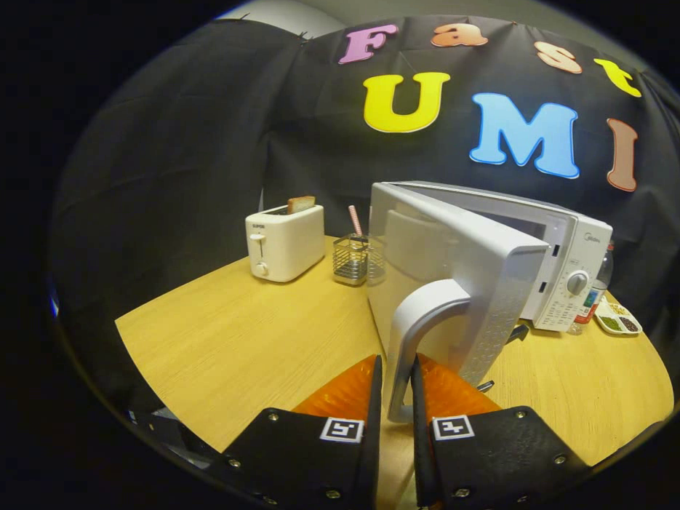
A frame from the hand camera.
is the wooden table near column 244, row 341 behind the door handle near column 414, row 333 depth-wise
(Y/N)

Y

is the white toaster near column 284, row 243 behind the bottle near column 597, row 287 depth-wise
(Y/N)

Y

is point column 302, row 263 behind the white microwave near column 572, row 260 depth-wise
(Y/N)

Y

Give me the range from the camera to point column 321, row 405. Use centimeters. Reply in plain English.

Relative to the camera, point column 321, row 405 sits at a depth of 8.6 cm.

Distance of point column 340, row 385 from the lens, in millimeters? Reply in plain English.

The depth of point column 340, row 385 is 103 mm.

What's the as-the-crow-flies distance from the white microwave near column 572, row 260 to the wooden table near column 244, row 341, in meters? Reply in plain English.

Going straight from the white microwave near column 572, row 260 to the wooden table near column 244, row 341 covers 0.538 m.

